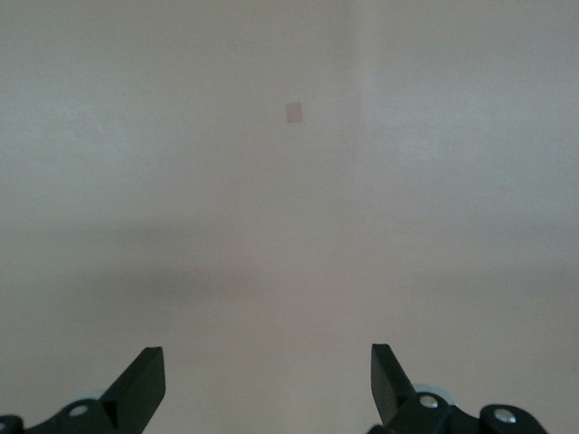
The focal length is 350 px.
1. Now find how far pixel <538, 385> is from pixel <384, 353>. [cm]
64.8 centimeters.
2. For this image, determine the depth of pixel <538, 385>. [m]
0.599 meters.
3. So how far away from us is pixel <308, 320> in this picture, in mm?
574 millimeters.
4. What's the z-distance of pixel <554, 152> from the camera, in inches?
21.0 inches.
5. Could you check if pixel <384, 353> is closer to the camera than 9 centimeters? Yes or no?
No.
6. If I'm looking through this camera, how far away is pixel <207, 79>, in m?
0.508 meters.
